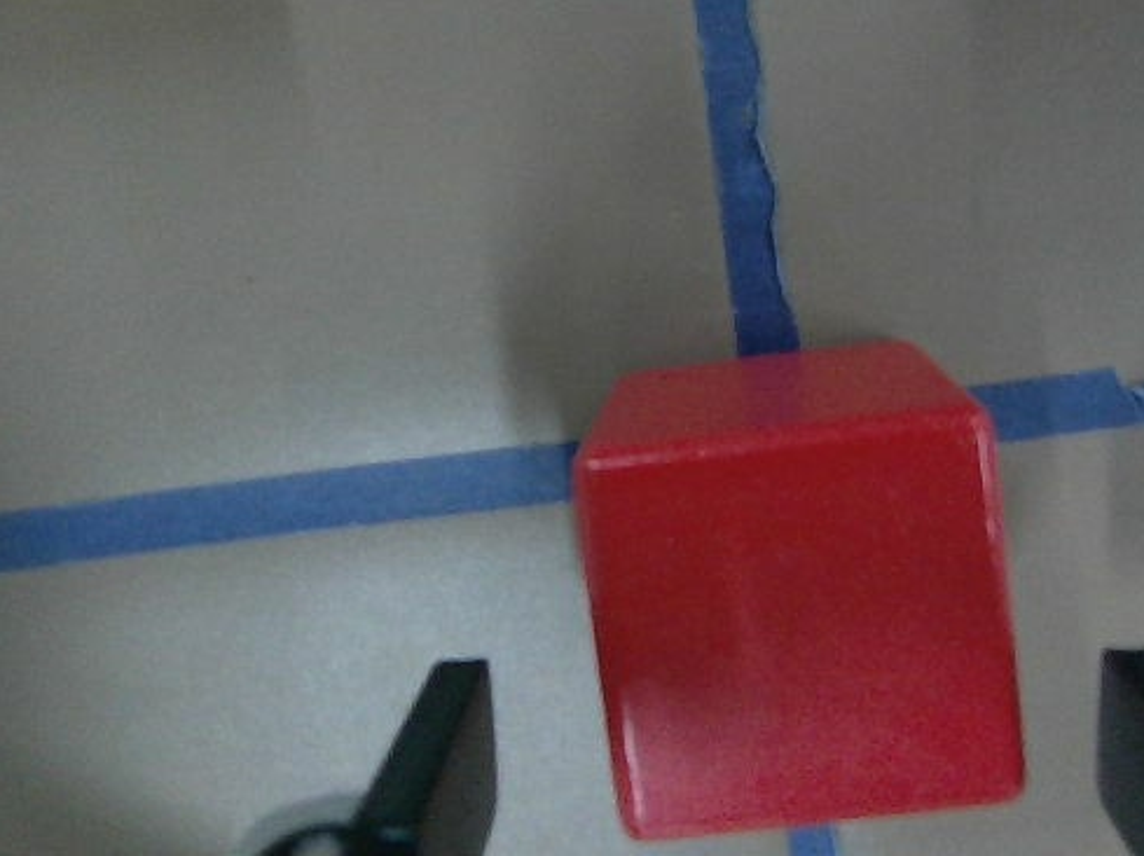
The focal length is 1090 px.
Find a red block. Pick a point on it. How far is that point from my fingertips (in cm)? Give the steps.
Where the fingertips would meet: pixel (788, 686), depth ≈ 16.0 cm
Red block: pixel (794, 553), depth ≈ 12.7 cm
Ahead = object depth − fingertip depth = 12.7 − 16.0 = -3.3 cm
Right of the fingertips ≈ -0.2 cm
Down from the fingertips ≈ -2.7 cm
Straight-line distance = √(ahead² + right² + down²) = √((-3.3)² + (-0.2)² + (-2.7)²) = 4.3 cm
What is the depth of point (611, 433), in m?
0.137
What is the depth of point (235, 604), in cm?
18.0
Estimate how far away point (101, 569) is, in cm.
18.0
